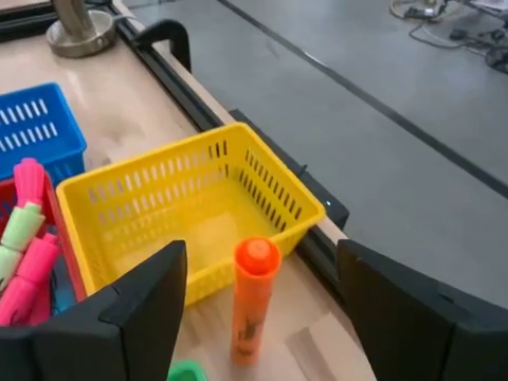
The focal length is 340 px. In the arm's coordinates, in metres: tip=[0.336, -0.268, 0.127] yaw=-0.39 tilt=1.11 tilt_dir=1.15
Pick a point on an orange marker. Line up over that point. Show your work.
Orange marker: pixel (251, 302)
Where the gripper would land: (252, 290)
Gap right in the image ≈ 0.002 m
Gap up in the image ≈ 0.005 m (measured parallel to the ground, though from here the point appears below the landing spot)
Image right, in the arm's axes = (cos(yaw), sin(yaw)) = (cos(-0.39), sin(-0.39)) = (0.925, -0.380)
Image up, in the arm's axes = (-sin(yaw), cos(yaw)) = (0.380, 0.925)
Move = gap right × image right + gap up × image up = 0.002 × (0.925, -0.380) + 0.005 × (0.380, 0.925) = (0.004, 0.004) m
Target = tip + move = (0.336, -0.268) + (0.004, 0.004) = (0.340, -0.264) m
Length of the move = √(0.004² + 0.004²) = 0.006 m
Already lined up (within 0.02 m)? 0.006 < 0.02, so yes
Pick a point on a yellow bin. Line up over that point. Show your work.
Yellow bin: pixel (186, 213)
Where the gripper would land: (252, 290)
Gap right in the image ≈ -0.039 m
Gap up in the image ≈ 0.123 m
Image right, in the arm's axes = (cos(yaw), sin(yaw)) = (cos(-0.39), sin(-0.39)) = (0.925, -0.380)
Image up, in the arm's axes = (-sin(yaw), cos(yaw)) = (0.380, 0.925)
Move = gap right × image right + gap up × image up = -0.039 × (0.925, -0.380) + 0.123 × (0.380, 0.925) = (0.011, 0.129) m
Target = tip + move = (0.336, -0.268) + (0.011, 0.129) = (0.347, -0.139) m
Length of the move = √(0.011² + 0.129²) = 0.129 m
Already lined up (within 0.02 m)? 0.129 ≥ 0.02, so no
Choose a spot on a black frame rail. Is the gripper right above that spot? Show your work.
Black frame rail: pixel (184, 94)
Where the gripper would land: (252, 290)
Gap right in the image ≈ -0.055 m
Gap up in the image ≈ 0.286 m
Image right, in the arm's axes = (cos(yaw), sin(yaw)) = (cos(-0.39), sin(-0.39)) = (0.925, -0.380)
Image up, in the arm's axes = (-sin(yaw), cos(yaw)) = (0.380, 0.925)
Move = gap right × image right + gap up × image up = -0.055 × (0.925, -0.380) + 0.286 × (0.380, 0.925) = (0.058, 0.285) m
Target = tip + move = (0.336, -0.268) + (0.058, 0.285) = (0.394, 0.017) m
Length of the move = √(0.058² + 0.285²) = 0.291 m
Lined up (within 0.02 m)? 0.291 ≥ 0.02, so no
